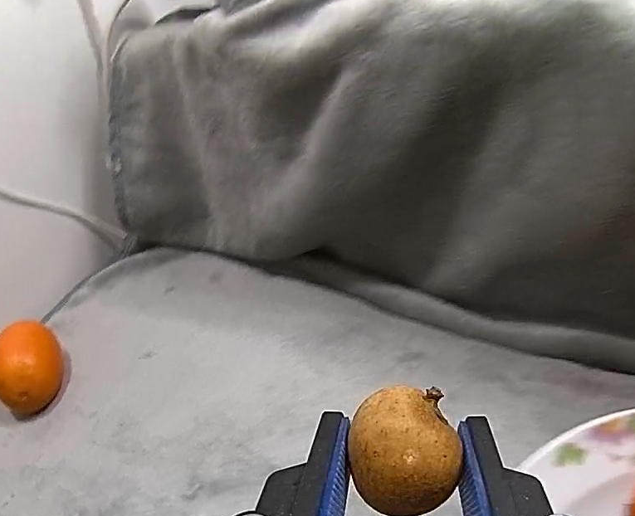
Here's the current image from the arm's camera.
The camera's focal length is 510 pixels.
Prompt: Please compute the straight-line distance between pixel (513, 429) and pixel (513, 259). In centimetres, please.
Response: 9.0 cm

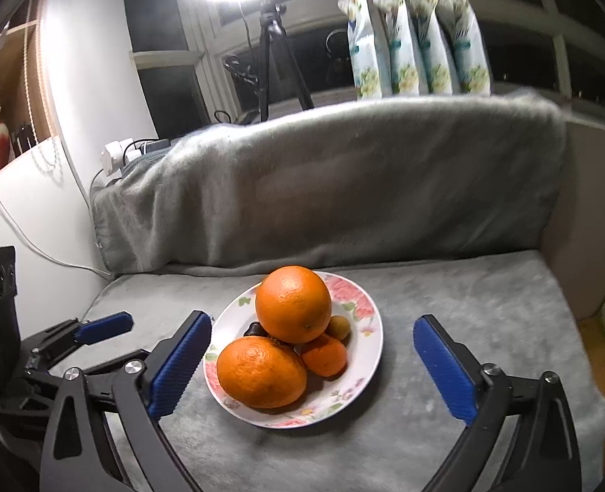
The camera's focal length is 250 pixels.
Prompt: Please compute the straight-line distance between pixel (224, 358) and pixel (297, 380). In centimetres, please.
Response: 5.9 cm

